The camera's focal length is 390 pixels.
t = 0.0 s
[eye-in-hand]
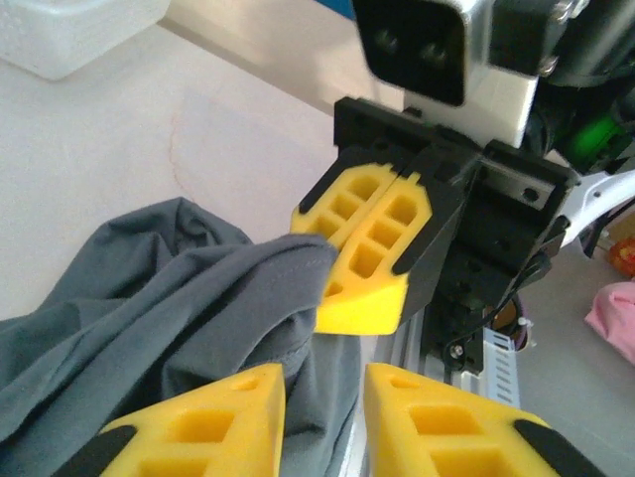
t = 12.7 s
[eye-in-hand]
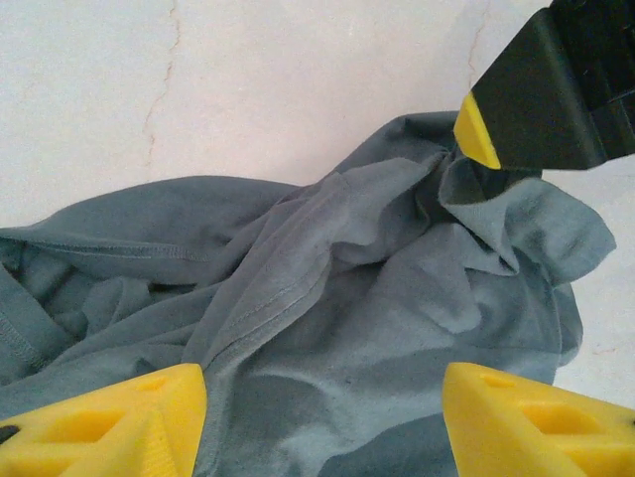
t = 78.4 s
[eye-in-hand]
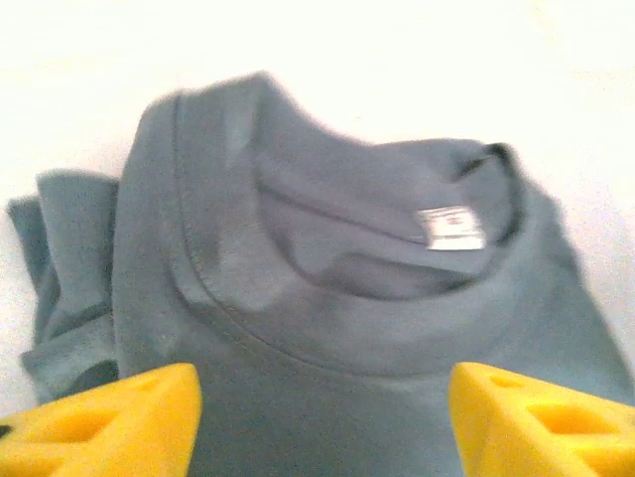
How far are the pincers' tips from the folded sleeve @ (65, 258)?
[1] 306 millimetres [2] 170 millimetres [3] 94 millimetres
[3] 94 millimetres
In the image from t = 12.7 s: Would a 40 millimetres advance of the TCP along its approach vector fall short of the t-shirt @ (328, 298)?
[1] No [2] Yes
[2] Yes
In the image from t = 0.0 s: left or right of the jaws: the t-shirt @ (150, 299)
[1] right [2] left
[2] left
